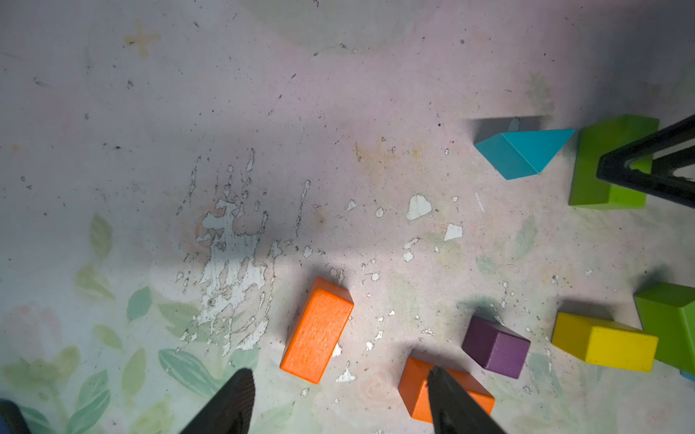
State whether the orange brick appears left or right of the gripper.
left
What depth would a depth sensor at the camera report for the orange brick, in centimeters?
16.3
